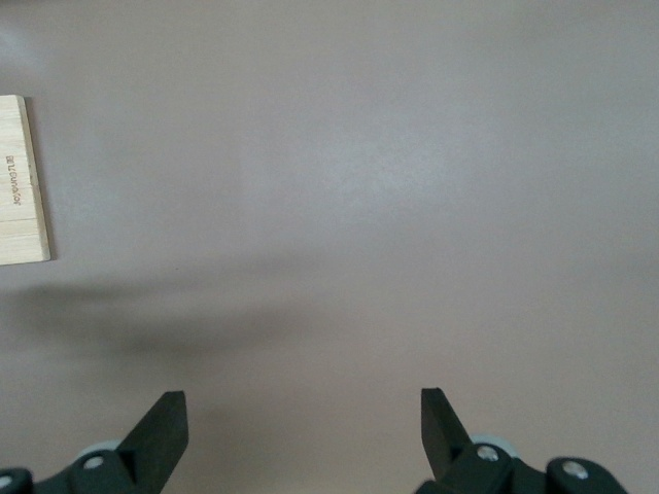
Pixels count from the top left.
**Point to a scale, then give the depth in cm. Answer 'unknown' if you can't see it.**
unknown

